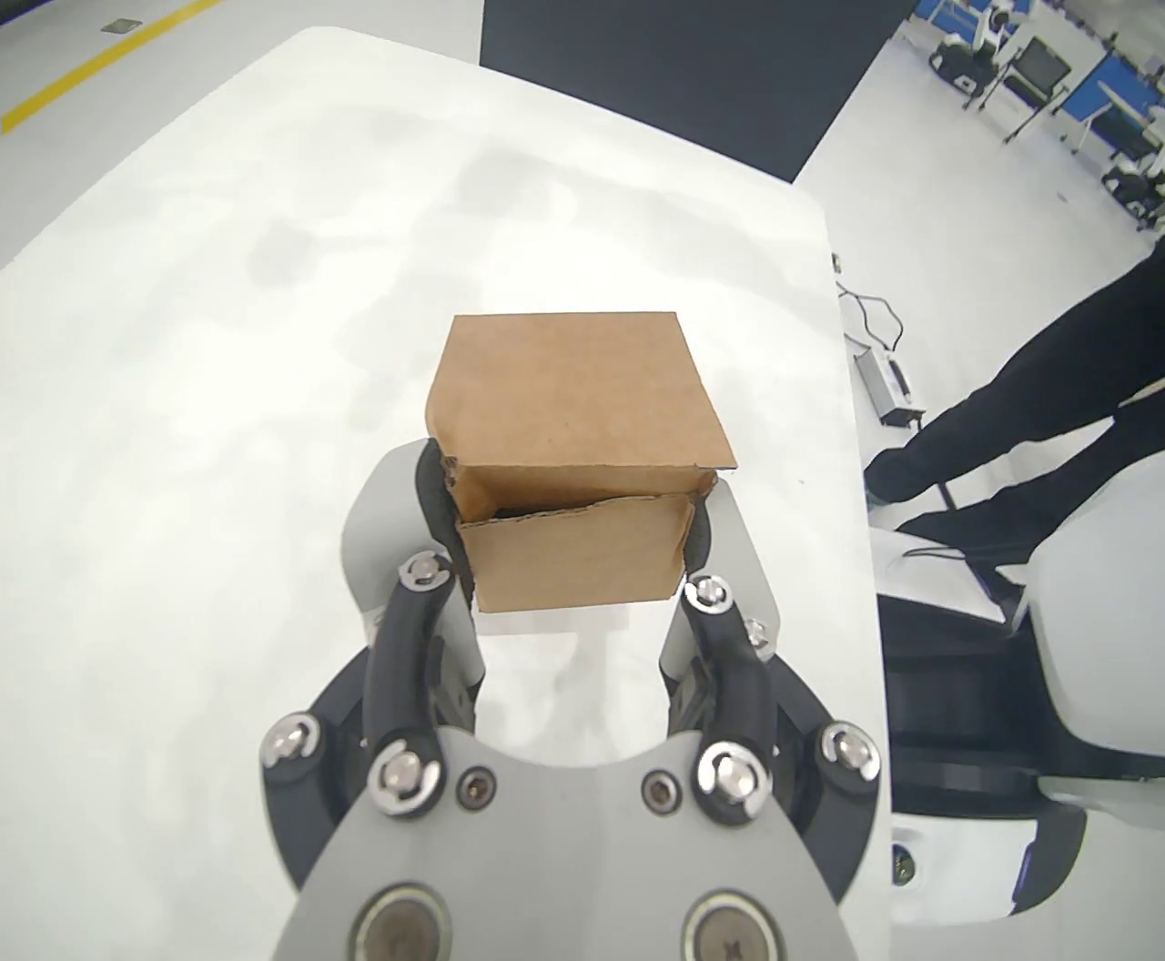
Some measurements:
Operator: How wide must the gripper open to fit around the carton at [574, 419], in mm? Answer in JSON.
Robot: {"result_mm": 72}
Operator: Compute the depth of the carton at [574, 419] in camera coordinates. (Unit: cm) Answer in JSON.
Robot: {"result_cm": 11.5}
